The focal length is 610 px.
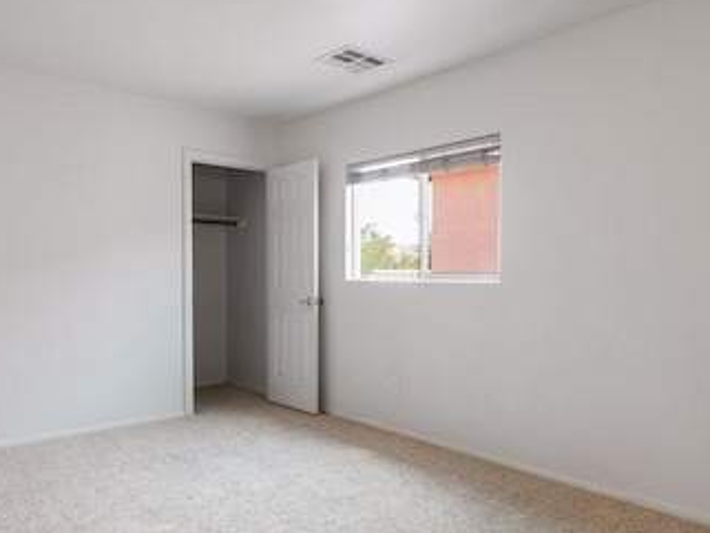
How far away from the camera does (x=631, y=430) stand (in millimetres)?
2772

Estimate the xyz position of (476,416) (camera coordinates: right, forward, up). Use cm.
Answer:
(76, 360, -92)

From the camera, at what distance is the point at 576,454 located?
3.03 meters

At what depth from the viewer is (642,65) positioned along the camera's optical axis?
2.76 metres

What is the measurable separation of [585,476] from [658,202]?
144cm

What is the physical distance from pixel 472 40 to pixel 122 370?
10.8 feet

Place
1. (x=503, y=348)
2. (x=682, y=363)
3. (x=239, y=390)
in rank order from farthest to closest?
(x=239, y=390) → (x=503, y=348) → (x=682, y=363)

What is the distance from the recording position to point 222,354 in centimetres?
631

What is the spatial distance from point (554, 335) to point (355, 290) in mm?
1768

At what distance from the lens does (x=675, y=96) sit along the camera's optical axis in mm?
2630

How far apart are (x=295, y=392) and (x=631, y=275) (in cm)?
305

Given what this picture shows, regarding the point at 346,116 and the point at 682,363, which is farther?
the point at 346,116

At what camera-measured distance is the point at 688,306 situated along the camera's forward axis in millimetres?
2558

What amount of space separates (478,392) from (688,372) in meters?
1.31

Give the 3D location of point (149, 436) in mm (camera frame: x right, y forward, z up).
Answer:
(-1342, 4259, -1150)

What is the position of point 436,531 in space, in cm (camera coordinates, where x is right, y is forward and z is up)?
(37, 256, -114)

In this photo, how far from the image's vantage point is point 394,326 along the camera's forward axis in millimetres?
4210

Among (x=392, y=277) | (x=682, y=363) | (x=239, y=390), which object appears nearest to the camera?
(x=682, y=363)

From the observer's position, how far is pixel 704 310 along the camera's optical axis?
2504 mm

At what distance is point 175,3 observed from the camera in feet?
10.1

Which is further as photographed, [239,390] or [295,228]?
[239,390]

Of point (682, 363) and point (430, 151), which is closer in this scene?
point (682, 363)

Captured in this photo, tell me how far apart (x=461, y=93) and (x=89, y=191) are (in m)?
2.63
